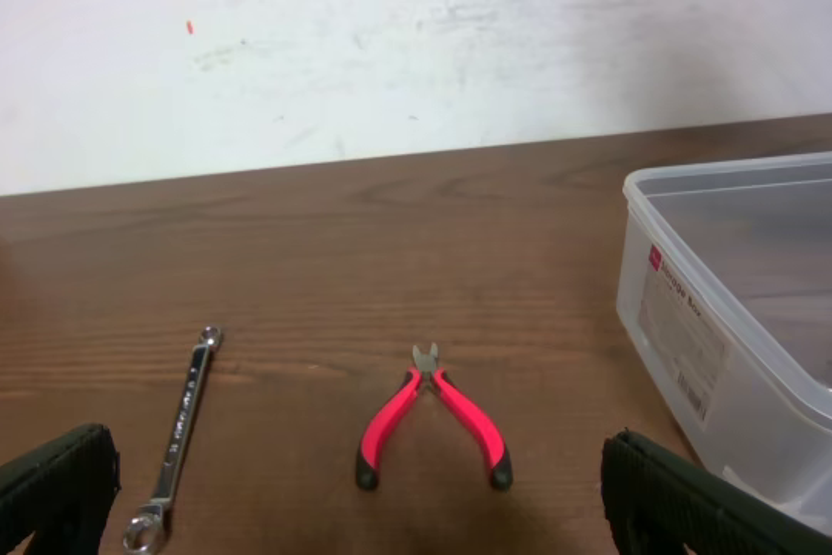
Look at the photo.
When the red pliers seen at x=424, y=372 is moved to the wrench seen at x=147, y=531, does it go right or left in the photo? left
In the camera frame, which vertical direction should the end effector take to move away from the wrench seen at x=147, y=531: up or down? up
To put the wrench seen at x=147, y=531 at the red pliers seen at x=424, y=372, which way in the frame must it move? Answer with up or down. up
In the image, is the red pliers seen at x=424, y=372 down or up with respect to the container seen at x=735, y=262? down
Would the gripper be moving away from the container seen at x=735, y=262 if it shifted to the right? no
